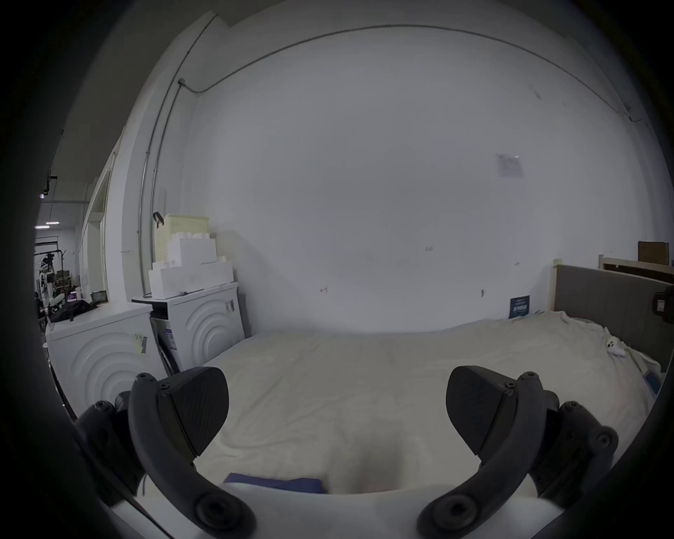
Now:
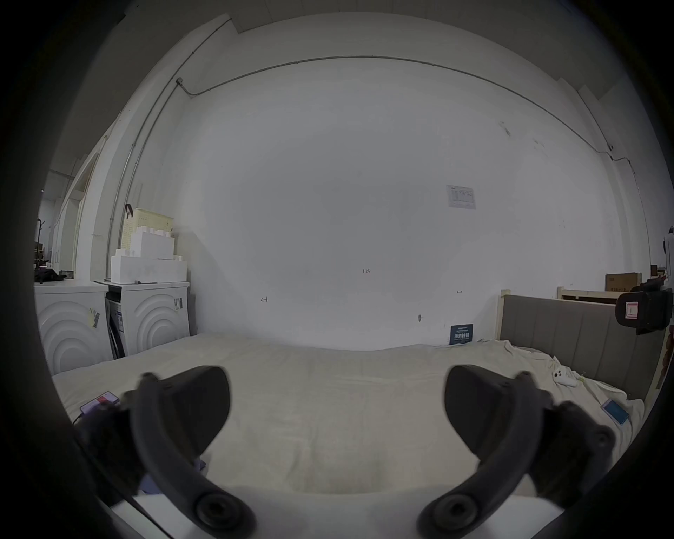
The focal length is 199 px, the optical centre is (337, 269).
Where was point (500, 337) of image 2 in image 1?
[555, 308]
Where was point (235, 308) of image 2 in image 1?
[292, 303]
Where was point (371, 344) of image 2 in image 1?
[438, 323]
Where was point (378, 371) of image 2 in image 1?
[456, 352]
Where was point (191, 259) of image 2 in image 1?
[234, 257]
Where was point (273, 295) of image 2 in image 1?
[333, 284]
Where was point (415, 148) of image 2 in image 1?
[456, 118]
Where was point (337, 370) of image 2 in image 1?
[417, 356]
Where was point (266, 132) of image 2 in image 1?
[294, 114]
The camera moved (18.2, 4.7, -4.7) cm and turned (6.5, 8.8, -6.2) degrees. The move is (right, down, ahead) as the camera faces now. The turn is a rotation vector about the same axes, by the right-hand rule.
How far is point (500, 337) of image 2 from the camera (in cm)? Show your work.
Same point in image 1: (555, 308)
Lens distortion: too large to triangulate
Depth ≈ 95.0 cm
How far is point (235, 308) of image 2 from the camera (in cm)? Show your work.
Same point in image 1: (292, 303)
Lens distortion: too large to triangulate
Depth ≈ 123.8 cm
